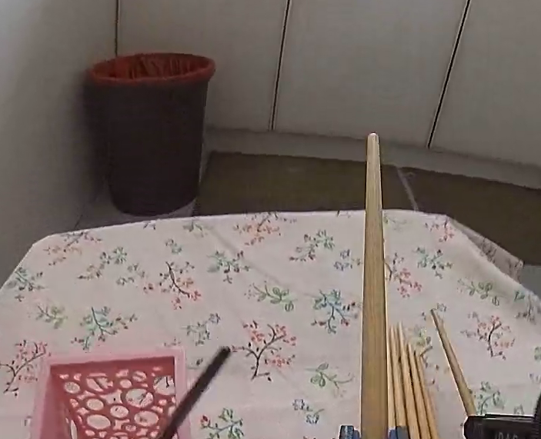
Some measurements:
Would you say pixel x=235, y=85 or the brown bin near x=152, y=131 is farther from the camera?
Probably pixel x=235, y=85.
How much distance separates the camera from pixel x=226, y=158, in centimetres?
121.3cm.
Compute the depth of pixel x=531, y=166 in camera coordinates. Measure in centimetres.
That's 119.3cm.
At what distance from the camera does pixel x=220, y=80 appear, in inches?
Roughly 44.1in from the viewpoint.
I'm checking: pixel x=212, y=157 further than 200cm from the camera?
No.
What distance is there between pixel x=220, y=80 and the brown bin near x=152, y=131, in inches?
approx 11.7in
